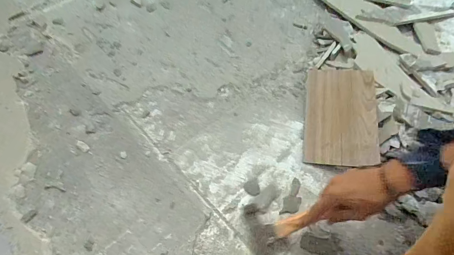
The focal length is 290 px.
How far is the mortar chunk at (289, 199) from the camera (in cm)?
58.7
